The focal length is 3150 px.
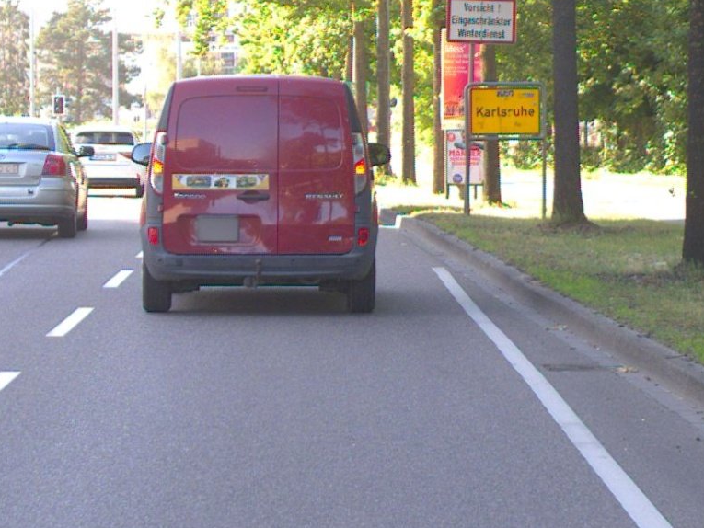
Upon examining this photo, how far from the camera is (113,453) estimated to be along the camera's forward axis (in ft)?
45.4

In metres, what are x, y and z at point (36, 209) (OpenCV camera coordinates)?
(-3.69, -0.64, 36.94)

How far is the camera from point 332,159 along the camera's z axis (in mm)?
22553

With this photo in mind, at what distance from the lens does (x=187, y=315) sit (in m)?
22.7

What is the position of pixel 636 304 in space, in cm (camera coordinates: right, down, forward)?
(195, 27, 2164)

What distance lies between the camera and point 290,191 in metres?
22.5

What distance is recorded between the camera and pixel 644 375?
17.9 m

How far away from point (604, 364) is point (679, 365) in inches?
43.4

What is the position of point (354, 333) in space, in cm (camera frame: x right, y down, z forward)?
(2, 45, 2082)

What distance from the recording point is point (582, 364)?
1875cm

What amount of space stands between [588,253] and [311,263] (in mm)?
6689

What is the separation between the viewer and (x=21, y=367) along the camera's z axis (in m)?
18.0

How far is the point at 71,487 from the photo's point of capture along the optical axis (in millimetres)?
12691

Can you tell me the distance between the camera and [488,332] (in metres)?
21.3
